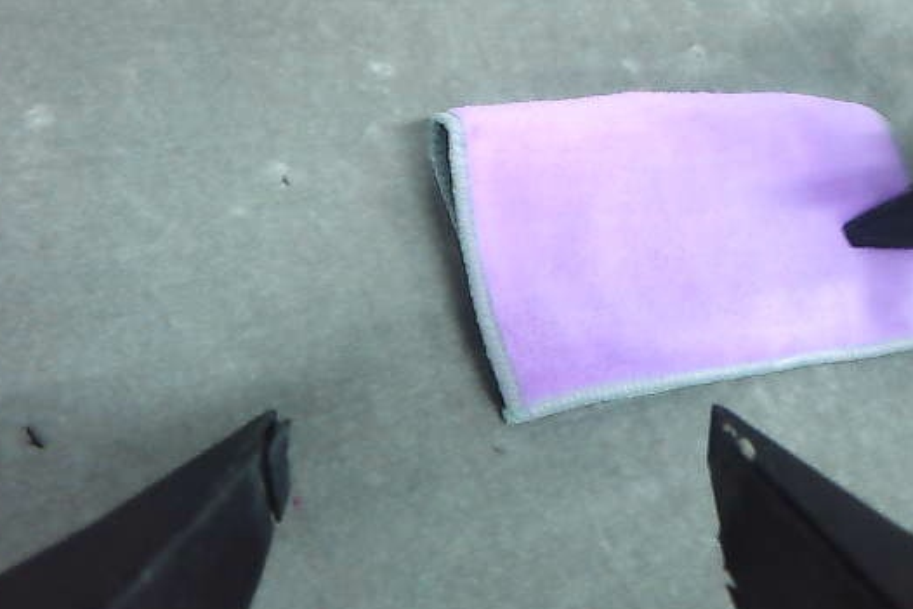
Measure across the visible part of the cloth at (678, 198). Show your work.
Actual size ≈ 13.1 cm
Opposite edges: (659, 92), (712, 379)
Apparent size = √((712 - 659)² + (379 - 92)²) = 292 px
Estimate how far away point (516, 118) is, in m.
0.317
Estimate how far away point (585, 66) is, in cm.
37.4
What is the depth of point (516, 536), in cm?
26.1
